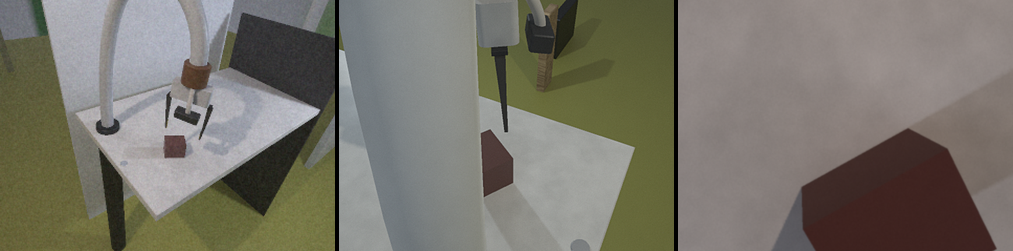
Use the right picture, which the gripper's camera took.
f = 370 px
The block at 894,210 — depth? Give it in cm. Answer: 15.9 centimetres.
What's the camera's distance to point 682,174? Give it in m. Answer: Maybe 0.203 metres.
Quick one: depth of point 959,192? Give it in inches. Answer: 6.4 inches.
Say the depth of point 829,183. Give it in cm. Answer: Its depth is about 19.3 centimetres.
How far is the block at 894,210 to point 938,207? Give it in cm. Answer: Around 1.9 centimetres.
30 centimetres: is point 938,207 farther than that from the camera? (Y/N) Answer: N.
